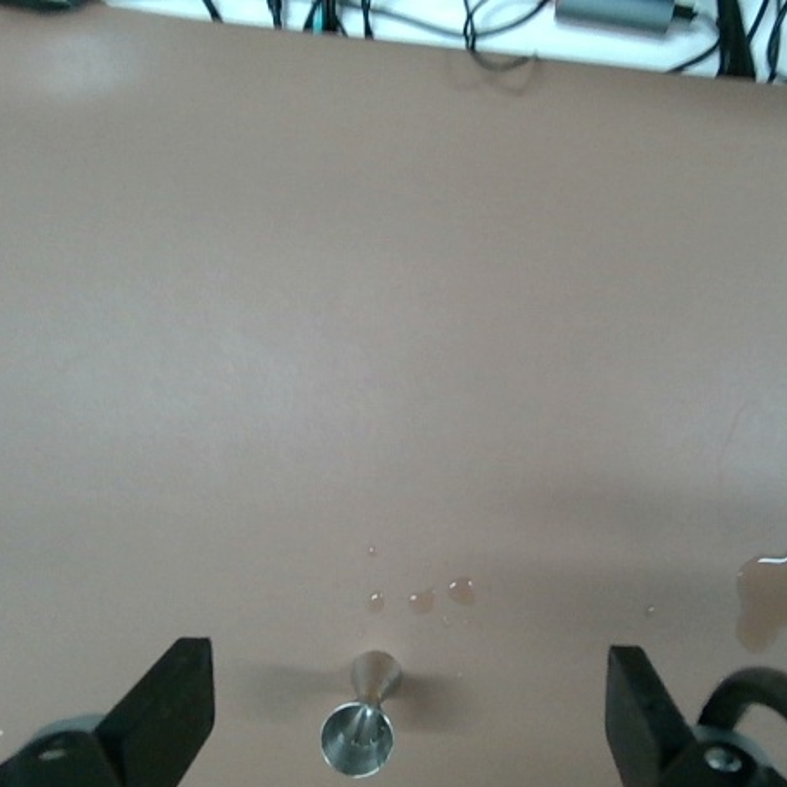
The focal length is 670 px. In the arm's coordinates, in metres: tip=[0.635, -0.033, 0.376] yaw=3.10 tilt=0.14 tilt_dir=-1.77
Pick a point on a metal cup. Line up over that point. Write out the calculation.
Metal cup: at (362, 725)
Going straight down, the gripper lands at: (430, 522)
Gap right in the image ≈ -0.047 m
Gap up in the image ≈ -0.129 m
Image right, in the arm's axes = (cos(yaw), sin(yaw)) = (cos(3.10), sin(3.10)) = (-0.999, 0.042)
Image up, in the arm's axes = (-sin(yaw), cos(yaw)) = (-0.042, -0.999)
Move = gap right · image right + gap up · image up = -0.047 · (-0.999, 0.042) + (-0.129) · (-0.042, -0.999) = (0.052, 0.127) m
Target = tip + move = (0.635, -0.033) + (0.052, 0.127) = (0.687, 0.094) m
Length of the move = √(0.052² + 0.127²) = 0.137 m
Lined up before the move (within 0.02 m)? 0.137 ≥ 0.02, so no
